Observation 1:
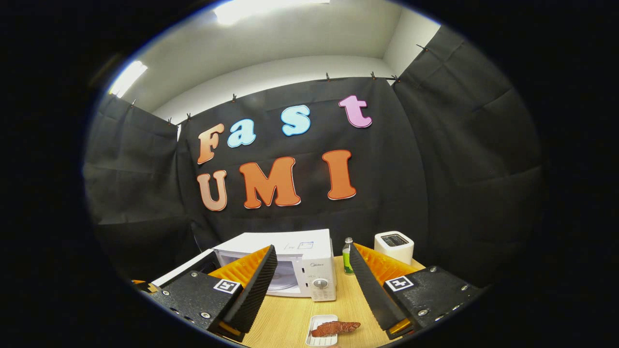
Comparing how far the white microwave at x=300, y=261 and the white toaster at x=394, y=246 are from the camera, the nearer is the white microwave.
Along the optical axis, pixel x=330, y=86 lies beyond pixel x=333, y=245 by 13 cm.
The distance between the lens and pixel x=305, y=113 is 92 cm.
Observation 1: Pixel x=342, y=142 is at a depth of 87 cm.
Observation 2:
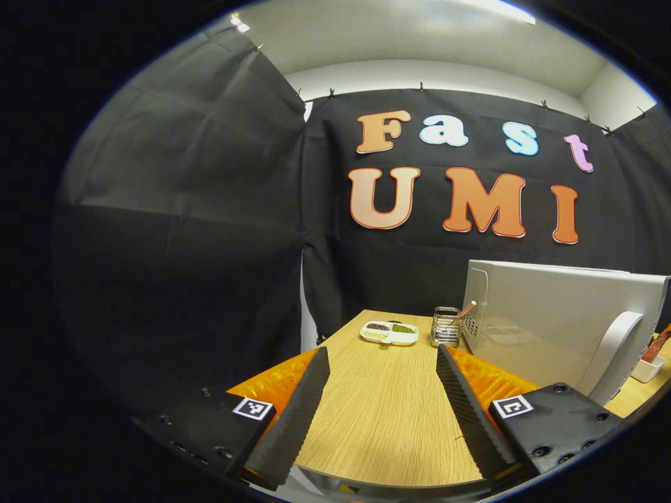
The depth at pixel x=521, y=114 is 64 cm.
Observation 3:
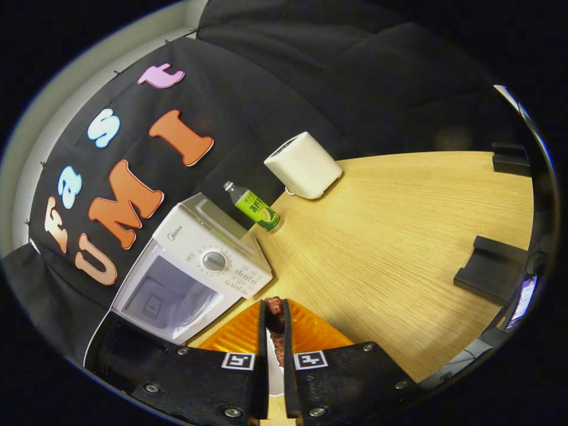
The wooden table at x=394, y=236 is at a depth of 24 cm.
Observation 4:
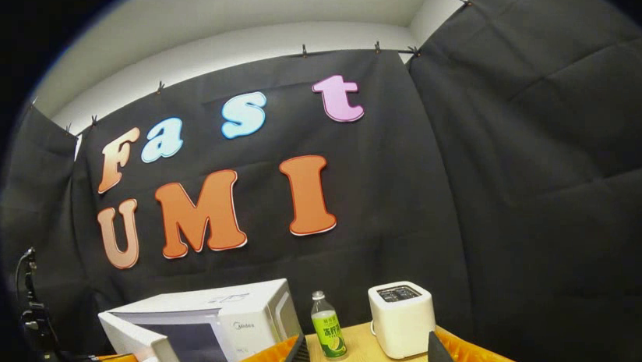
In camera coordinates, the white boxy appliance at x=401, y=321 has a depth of 40 cm.
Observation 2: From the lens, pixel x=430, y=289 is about 85 cm away.
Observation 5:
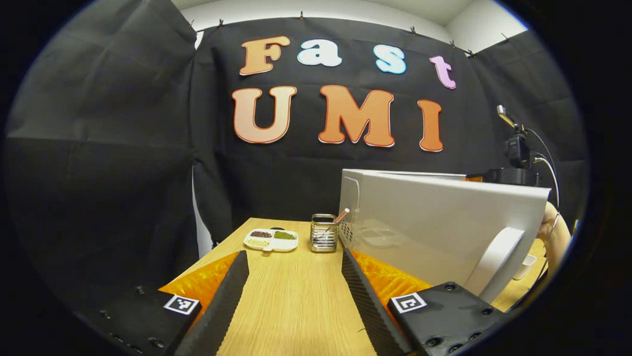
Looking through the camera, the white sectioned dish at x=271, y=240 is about 55 cm away.
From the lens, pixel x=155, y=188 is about 55 cm away.
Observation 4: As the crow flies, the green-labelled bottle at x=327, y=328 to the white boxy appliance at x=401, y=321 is 18 cm.
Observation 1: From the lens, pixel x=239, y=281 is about 8 cm away.
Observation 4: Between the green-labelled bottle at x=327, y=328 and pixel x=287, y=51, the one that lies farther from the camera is pixel x=287, y=51.
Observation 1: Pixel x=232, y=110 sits 96 cm from the camera.
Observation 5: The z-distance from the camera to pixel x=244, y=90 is 82 cm.
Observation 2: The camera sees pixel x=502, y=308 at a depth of 32 cm.
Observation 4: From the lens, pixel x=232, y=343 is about 29 cm away.
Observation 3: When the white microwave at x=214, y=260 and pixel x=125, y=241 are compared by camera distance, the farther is pixel x=125, y=241.
